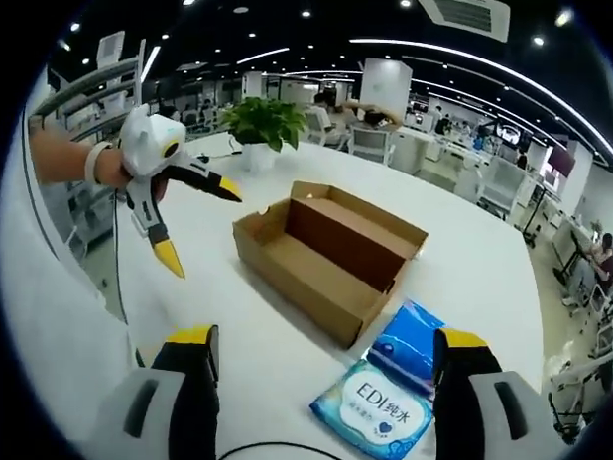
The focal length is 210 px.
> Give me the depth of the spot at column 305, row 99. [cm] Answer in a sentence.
Its depth is about 546.5 centimetres.
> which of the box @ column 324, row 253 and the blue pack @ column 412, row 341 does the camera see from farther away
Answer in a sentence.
That's the box.
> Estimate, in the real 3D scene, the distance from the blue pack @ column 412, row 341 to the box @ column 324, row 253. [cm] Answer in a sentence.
They're about 26.2 centimetres apart.
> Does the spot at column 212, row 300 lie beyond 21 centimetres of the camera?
yes
